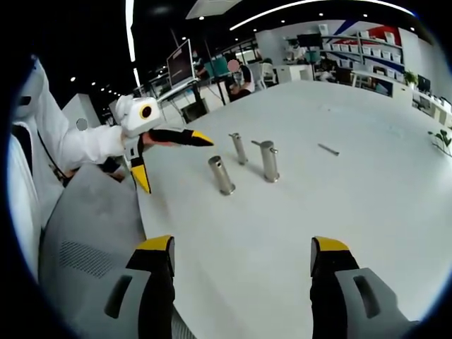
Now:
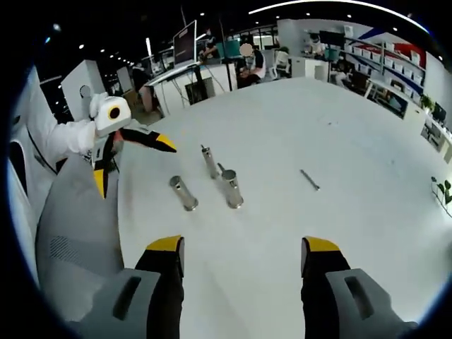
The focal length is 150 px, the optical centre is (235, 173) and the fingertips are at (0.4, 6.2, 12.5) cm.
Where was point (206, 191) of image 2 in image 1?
[240, 173]
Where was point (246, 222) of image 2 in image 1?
[286, 191]
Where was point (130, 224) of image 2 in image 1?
[165, 218]
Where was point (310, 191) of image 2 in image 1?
[331, 158]
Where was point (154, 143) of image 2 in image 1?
[189, 139]
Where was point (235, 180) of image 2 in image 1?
[273, 147]
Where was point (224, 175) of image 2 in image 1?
[261, 145]
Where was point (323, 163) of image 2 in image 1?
[334, 136]
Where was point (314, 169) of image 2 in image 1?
[328, 140]
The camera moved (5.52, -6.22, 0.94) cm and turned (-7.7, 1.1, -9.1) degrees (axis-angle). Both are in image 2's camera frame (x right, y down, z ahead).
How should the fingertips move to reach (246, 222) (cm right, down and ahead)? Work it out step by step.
Match in image 1: (286, 191)
Lens distortion: small
With the camera's turn undone = (286, 191) rotated by (7.7, -1.1, 9.1) degrees = (280, 178)
Parallax in y = 178 - 222 = -44 px
Pixels from centre = 178 - 173 = 5 px
Depth = (focal length · move down - pixels from centre · move ahead) / parallax = (150 · (-6.22) - 5 · 0.94) / (-44) = (-933 - 4.7) / (-44) = -937.7 / (-44) = 21.3 cm
Right of the camera ≈ 1.6 cm
Down from the camera ≈ 7.2 cm
Offset = (right, down, depth) - fingertips = (1.6, 7.2, 21.3) - (0.4, 6.2, 12.5) = (1.2, 1.0, 8.8) cm
Would the fingertips close on that exact spot? no
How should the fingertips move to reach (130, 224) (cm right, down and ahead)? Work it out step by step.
Match in image 1: (165, 218)
Lens distortion: too large to triangulate
Estimated depth ≈ 22.5 cm
Right of the camera ≈ -20.2 cm
Down from the camera ≈ 9.8 cm
Offset = (right, down, depth) - fingertips = (-20.2, 9.8, 22.5) - (0.4, 6.2, 12.5) = (-20.6, 3.6, 10.0) cm
Would the fingertips close on that exact spot? no
